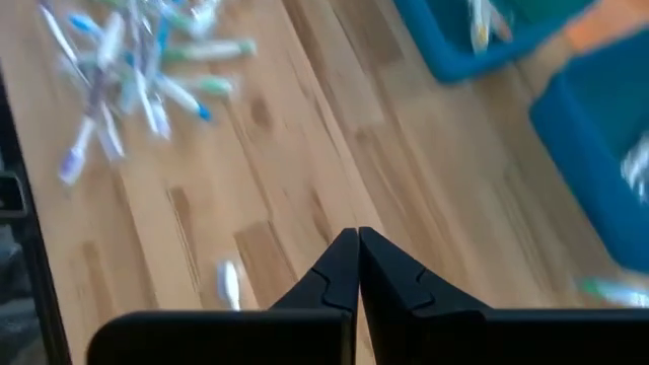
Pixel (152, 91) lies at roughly 0.32 meters from the camera.
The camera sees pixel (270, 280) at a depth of 0.29 meters.
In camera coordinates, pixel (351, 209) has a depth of 0.30 meters.
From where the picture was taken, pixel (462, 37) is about 0.31 meters away.
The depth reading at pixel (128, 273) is 0.31 meters.
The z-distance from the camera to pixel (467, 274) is 0.28 meters.
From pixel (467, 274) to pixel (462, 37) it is 0.22 meters.
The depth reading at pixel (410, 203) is 0.29 meters.
